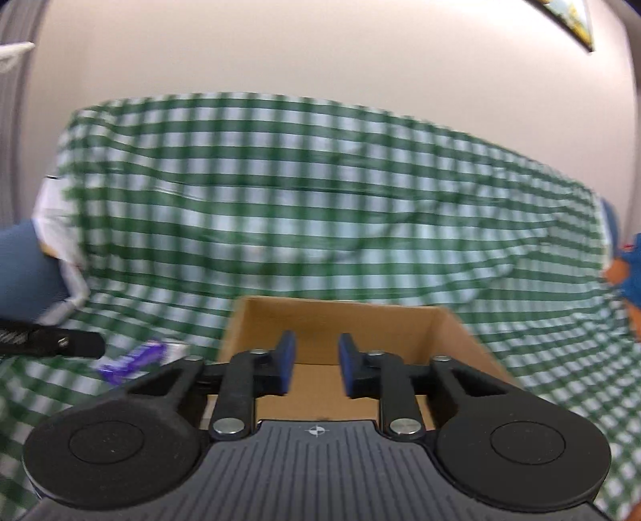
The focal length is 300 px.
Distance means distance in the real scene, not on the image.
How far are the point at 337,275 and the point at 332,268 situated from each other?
1.9cm

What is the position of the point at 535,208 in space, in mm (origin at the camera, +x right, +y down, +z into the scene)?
(634, -175, 688)

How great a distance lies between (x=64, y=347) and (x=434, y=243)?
0.66m

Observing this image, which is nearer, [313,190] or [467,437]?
[467,437]

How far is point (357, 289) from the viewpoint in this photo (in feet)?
1.91

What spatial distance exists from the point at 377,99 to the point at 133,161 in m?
0.57

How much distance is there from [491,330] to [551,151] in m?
0.72

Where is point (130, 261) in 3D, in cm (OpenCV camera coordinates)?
(-39.1, -1.6, 53.9)

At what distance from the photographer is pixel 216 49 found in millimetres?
537

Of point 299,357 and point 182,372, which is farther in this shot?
point 299,357

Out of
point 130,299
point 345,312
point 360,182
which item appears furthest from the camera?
point 360,182

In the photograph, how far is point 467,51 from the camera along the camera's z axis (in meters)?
0.63

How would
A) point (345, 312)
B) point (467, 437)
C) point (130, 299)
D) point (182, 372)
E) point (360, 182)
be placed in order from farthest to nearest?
point (360, 182) → point (130, 299) → point (345, 312) → point (182, 372) → point (467, 437)

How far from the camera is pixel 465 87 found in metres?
0.66

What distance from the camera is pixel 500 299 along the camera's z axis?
64.5 centimetres

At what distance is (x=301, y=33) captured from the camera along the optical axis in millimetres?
554

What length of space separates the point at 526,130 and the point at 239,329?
100.9cm

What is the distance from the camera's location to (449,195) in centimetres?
63.6

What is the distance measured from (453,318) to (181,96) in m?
0.67

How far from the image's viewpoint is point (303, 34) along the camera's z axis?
0.56m

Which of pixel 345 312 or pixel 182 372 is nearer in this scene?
pixel 182 372

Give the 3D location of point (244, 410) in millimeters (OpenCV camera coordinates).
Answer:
(-17, 32, 62)

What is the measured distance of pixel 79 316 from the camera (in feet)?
1.35
